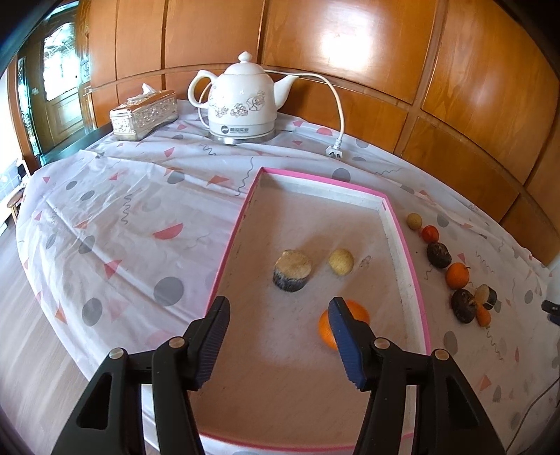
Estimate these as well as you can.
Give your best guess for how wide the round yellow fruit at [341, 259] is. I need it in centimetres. 2.6
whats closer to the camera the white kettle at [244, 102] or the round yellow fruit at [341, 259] round yellow fruit
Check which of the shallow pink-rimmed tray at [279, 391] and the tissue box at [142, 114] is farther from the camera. tissue box
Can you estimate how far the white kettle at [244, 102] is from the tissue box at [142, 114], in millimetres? 277
